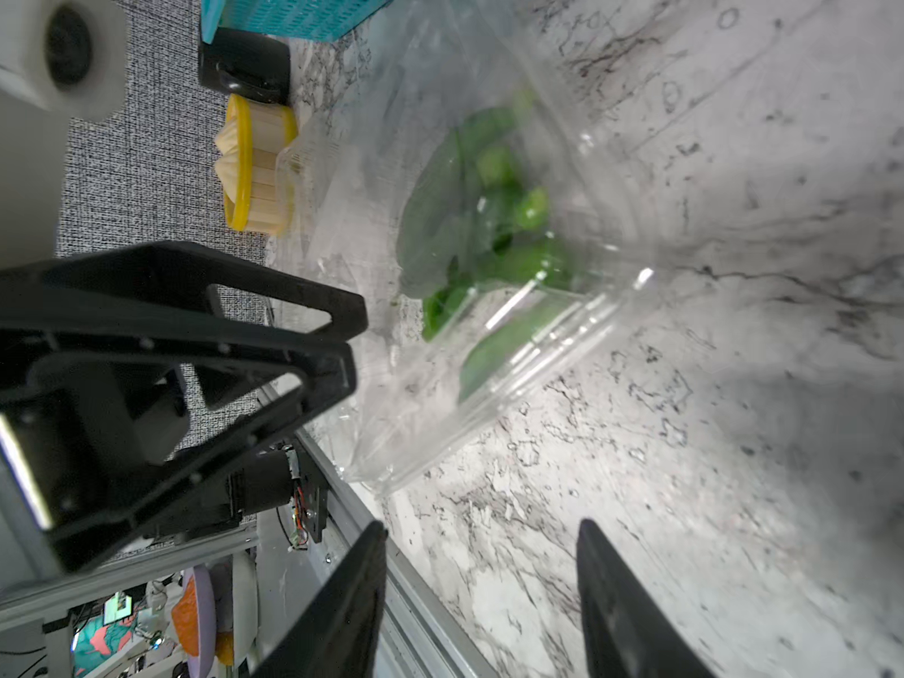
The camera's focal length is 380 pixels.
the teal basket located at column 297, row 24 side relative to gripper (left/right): left
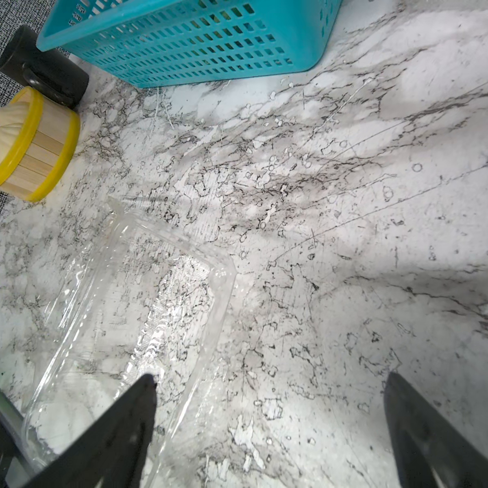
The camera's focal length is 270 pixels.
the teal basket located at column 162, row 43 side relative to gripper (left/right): left
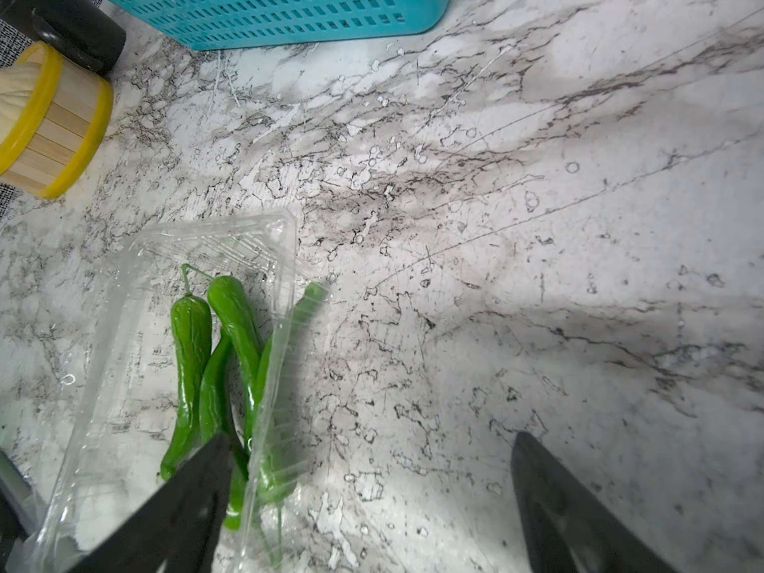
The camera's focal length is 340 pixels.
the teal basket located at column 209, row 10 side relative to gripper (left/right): left
